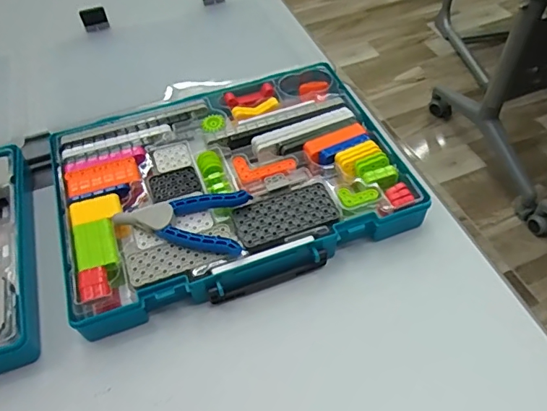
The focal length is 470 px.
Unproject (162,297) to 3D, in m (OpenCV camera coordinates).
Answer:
(-0.103, 0.085, 0.435)

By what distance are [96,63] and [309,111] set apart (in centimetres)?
39.9

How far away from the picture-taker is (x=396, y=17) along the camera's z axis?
6.201 feet

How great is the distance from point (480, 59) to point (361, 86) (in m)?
0.434

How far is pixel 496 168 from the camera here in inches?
53.12

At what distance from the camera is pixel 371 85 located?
1.649 m

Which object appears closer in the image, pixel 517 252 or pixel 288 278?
pixel 288 278

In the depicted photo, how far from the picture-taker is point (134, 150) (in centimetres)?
54.2

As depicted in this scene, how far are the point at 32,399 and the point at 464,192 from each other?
1.189 metres

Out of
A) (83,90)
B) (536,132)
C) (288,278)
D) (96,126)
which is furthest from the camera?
(536,132)

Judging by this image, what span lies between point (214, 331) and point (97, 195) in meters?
0.193

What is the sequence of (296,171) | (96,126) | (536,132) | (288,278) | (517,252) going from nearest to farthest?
(288,278), (296,171), (96,126), (517,252), (536,132)

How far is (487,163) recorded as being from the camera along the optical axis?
137.1 centimetres

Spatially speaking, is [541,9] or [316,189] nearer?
[316,189]

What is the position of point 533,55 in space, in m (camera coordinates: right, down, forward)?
(0.641, -0.370, 1.163)

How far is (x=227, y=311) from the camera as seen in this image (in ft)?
1.465

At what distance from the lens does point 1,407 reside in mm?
411

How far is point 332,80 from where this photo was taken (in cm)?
60.6

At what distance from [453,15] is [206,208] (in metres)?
1.727

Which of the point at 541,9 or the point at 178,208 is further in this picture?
the point at 541,9

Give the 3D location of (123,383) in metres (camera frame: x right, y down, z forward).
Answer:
(-0.132, 0.156, 0.414)

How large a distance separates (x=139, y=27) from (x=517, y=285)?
1.021 meters

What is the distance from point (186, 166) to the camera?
0.525 m
